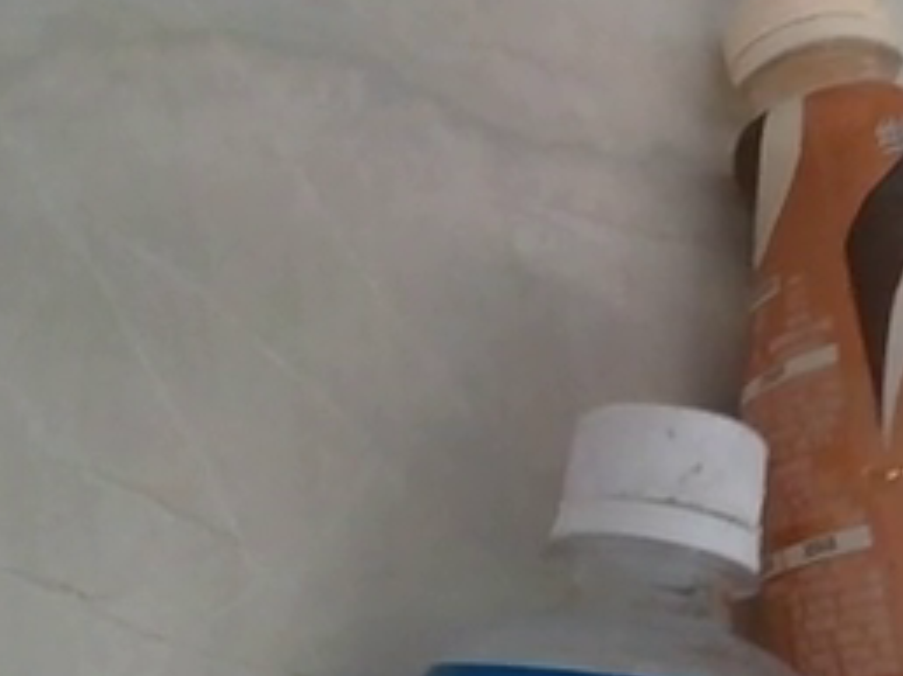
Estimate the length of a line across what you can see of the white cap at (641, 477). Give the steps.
Actual size ≈ 2.9 cm
Opposite edges: (569, 466), (762, 498)
Size in pixels = √((762 − 569)² + (498 − 466)²) = 196 px
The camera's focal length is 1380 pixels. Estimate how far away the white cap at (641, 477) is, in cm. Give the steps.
Distance = focal length × actual size / size in pixels = 1380 × 2.9 / 196 = 20.4 cm
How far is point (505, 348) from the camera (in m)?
0.237
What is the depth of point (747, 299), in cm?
26.8
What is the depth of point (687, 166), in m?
0.267
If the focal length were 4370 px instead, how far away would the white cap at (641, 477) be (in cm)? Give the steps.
Distance = focal length × actual size / size in pixels = 4370 × 2.9 / 196 = 64.7 cm
